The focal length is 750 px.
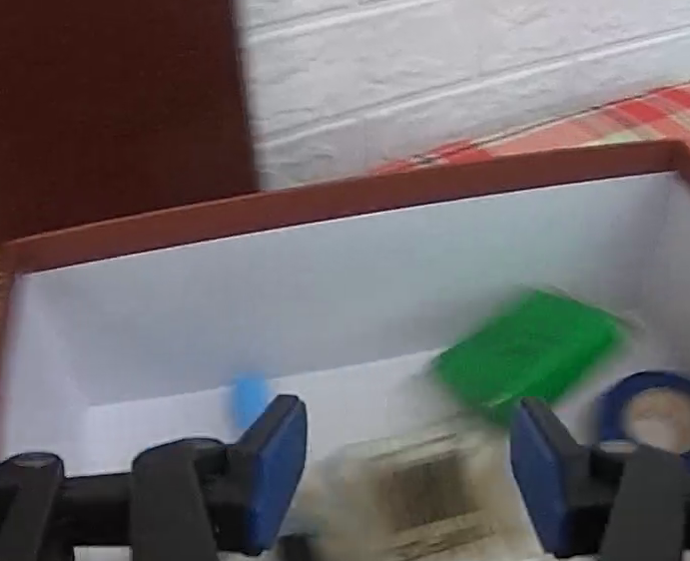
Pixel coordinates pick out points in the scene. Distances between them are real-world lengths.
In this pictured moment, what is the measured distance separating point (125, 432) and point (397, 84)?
29.0cm

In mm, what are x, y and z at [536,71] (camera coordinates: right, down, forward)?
(143, -158, 535)

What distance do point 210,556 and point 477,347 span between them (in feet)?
0.85

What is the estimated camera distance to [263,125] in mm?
455

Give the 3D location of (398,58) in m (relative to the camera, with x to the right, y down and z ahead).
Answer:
(0.034, -0.145, 0.473)

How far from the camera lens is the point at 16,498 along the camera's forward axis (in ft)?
0.28

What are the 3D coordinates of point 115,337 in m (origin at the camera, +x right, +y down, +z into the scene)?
(-0.096, 0.024, 0.301)

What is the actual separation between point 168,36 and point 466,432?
24.8 centimetres

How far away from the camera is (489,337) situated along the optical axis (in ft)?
1.07

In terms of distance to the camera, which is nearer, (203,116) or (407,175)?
(407,175)

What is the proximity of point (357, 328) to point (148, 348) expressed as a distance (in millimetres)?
91

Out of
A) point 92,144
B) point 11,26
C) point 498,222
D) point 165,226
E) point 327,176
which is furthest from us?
point 327,176

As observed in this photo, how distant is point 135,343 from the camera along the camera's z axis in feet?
1.00

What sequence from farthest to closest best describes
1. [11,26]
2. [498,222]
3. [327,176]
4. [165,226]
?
[327,176] > [11,26] > [498,222] > [165,226]

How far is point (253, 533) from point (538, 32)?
0.49m

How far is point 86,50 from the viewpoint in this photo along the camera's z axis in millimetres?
353

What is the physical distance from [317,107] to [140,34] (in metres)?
0.14

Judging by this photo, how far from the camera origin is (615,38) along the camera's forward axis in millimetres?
554

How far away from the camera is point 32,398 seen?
0.25 meters

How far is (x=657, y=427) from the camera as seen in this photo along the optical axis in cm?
28.6

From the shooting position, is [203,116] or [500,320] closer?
[500,320]

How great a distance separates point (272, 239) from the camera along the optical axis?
0.28 metres

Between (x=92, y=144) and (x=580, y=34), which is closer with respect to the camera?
(x=92, y=144)
